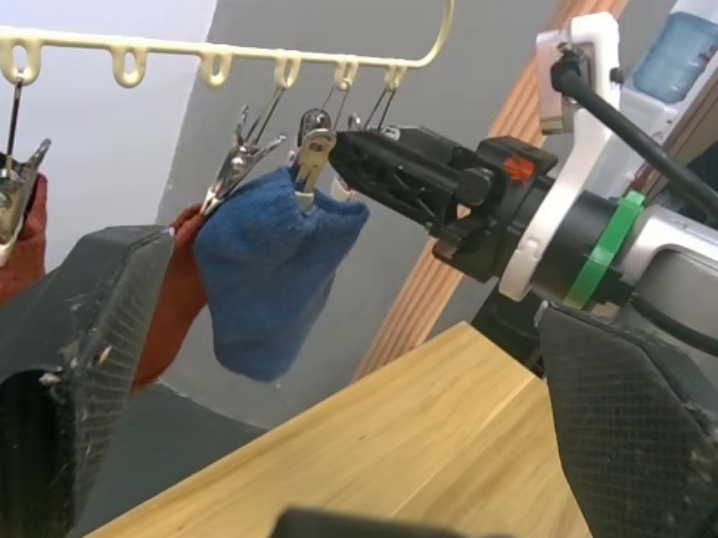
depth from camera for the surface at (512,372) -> 565 mm
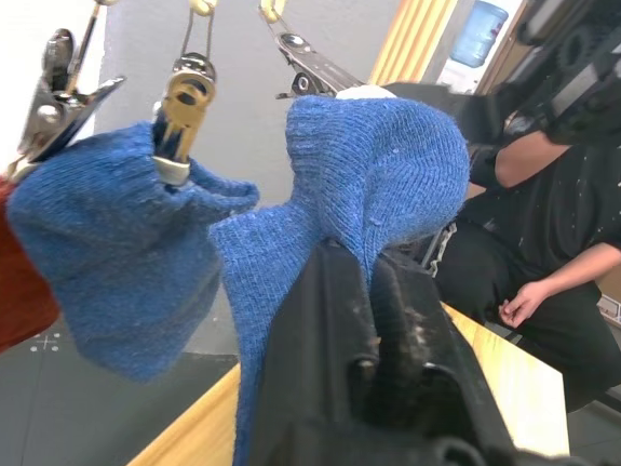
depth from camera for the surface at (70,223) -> 135 mm
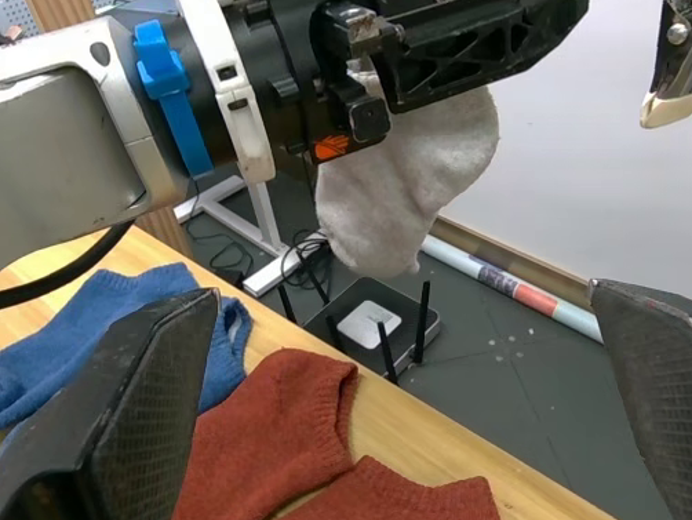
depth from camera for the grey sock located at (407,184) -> 207 mm
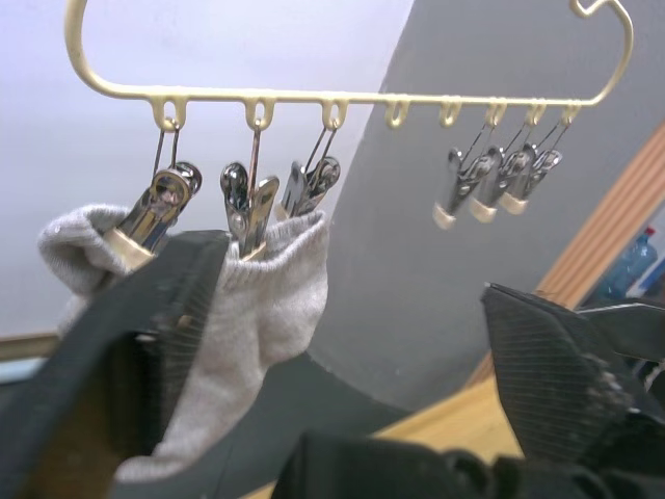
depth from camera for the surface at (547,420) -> 74 mm
